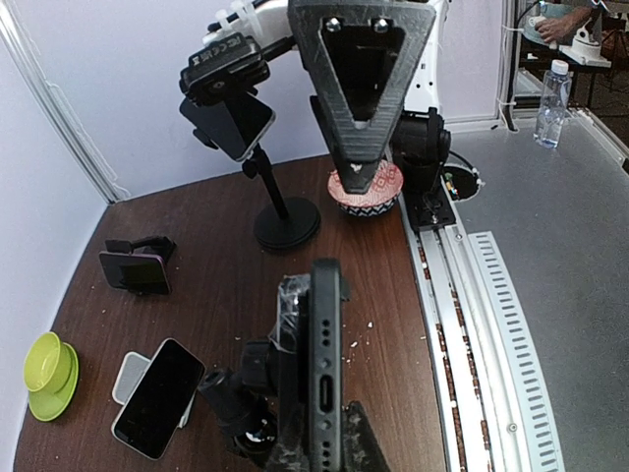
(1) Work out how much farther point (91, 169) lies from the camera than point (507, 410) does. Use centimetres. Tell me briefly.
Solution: Around 41.2 centimetres, I think.
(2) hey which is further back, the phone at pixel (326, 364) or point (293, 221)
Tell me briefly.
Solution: Looks like point (293, 221).
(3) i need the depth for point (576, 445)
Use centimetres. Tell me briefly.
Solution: 24.4 centimetres.
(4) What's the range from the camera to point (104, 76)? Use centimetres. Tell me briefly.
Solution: 55.5 centimetres from the camera.
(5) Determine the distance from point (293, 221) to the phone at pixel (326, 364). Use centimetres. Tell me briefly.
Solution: Looks like 46.8 centimetres.
